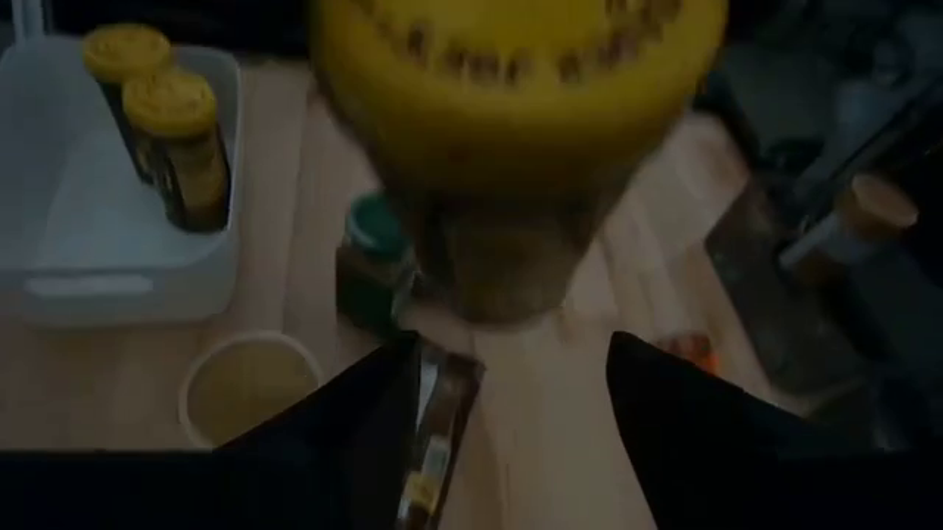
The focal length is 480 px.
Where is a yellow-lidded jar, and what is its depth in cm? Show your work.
Position in the image: (168, 97)
Edge pixels: (150, 164), (219, 136)
Span in the image = sqrt((219 - 150)**2 + (164 - 136)**2) = 74 px
True span ~ 4.6 cm
Distance from the camera = focal length * true span / span in the image = 480 * 4.6 / 74 = 29.8 cm
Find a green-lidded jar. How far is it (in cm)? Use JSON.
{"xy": [374, 255], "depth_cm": 27.4}
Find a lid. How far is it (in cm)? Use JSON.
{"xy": [125, 49], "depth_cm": 29.8}
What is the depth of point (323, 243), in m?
0.386
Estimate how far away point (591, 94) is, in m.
0.048
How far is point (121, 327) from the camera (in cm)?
31.2
